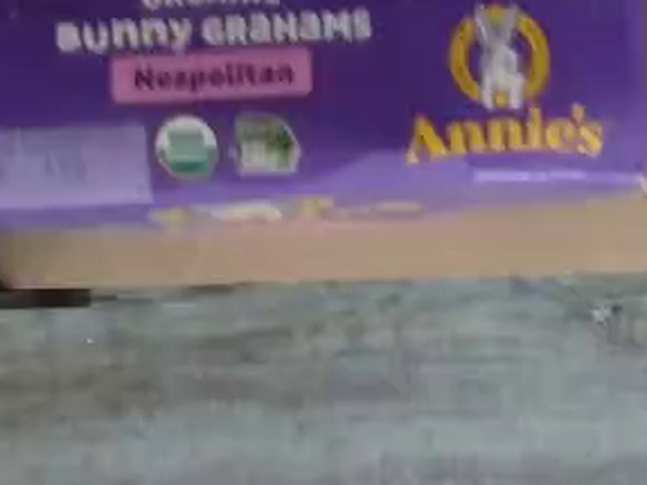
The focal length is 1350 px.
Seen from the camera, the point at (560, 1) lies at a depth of 8.4 inches.
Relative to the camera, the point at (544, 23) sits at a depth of 8.4 inches.
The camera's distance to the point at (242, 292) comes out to 19.2 inches.
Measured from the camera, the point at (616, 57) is 8.4 inches away.
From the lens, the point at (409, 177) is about 8.5 inches away.
